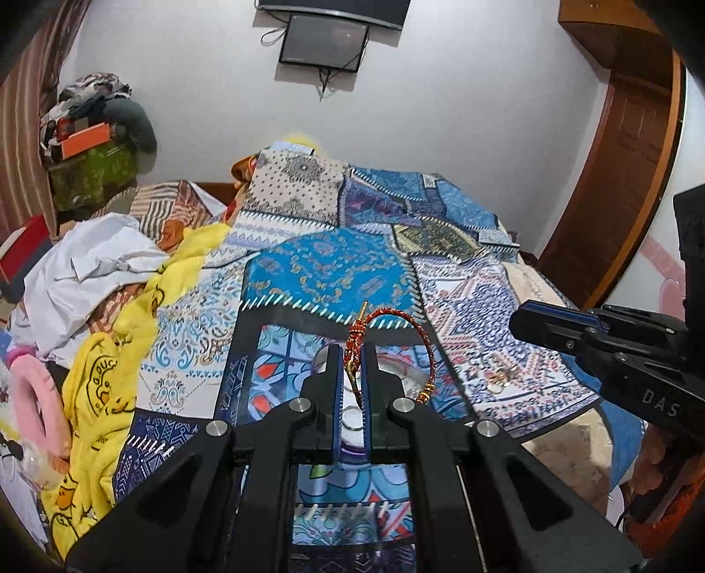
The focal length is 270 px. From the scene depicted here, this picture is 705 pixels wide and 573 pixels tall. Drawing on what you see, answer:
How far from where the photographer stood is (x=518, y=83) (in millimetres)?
1125

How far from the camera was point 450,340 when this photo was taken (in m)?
0.288

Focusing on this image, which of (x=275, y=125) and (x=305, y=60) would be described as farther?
(x=275, y=125)

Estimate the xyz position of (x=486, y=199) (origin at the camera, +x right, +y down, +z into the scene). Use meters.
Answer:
(0.945, -0.605, 1.699)

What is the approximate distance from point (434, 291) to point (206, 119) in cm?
149.1

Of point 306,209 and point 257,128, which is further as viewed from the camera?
point 257,128

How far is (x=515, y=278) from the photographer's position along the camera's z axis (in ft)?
1.379

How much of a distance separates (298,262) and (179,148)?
1.466 meters

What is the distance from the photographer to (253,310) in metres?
0.274

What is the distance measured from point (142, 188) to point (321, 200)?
2.541 feet

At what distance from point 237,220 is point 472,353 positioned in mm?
517

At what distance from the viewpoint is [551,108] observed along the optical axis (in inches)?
47.91

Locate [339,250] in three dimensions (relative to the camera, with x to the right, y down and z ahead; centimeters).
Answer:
(-2.0, -5.0, 39.6)

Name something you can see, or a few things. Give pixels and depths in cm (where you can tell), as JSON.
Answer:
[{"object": "red cord bracelet", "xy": [396, 344]}, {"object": "tray", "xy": [410, 378], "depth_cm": 22.7}]

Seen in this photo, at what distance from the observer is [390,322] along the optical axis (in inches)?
12.50

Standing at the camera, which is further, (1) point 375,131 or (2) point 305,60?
(1) point 375,131

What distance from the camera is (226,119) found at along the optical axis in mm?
1149

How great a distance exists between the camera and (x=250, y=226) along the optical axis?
1.756 ft
